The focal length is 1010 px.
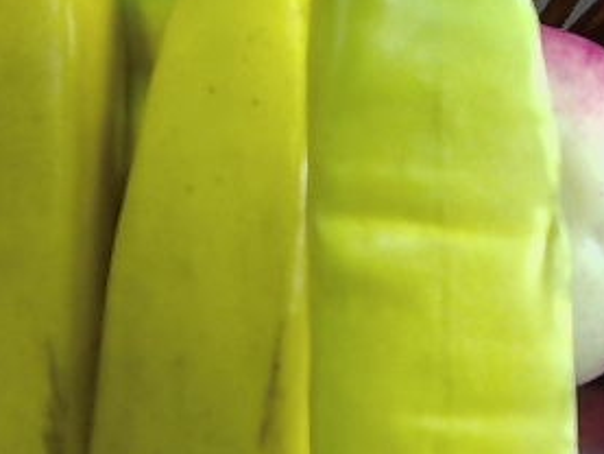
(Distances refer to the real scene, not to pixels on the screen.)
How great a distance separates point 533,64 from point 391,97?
16mm

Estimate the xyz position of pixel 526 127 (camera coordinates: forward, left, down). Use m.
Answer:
(0.103, -0.023, -0.010)

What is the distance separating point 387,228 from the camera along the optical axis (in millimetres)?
102

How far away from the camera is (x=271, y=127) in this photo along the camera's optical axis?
16.3 cm

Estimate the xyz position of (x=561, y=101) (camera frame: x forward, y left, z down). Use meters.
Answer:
(0.184, -0.048, -0.023)

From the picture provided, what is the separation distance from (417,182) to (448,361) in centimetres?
1.8

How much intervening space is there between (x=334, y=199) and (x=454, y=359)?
0.020 meters

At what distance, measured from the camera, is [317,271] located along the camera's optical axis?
106mm

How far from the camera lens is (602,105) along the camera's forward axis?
185 millimetres

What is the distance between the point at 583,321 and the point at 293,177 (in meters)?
0.064

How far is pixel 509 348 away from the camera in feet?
0.325

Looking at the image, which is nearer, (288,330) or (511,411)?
(511,411)

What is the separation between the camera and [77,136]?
16.9 cm

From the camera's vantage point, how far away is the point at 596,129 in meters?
0.182

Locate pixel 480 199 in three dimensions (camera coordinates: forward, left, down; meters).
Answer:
(0.101, -0.018, -0.003)

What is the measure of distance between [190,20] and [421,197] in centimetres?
8.2

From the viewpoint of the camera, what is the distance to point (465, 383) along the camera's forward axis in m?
0.099

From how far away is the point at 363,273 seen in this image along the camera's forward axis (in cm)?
10.3
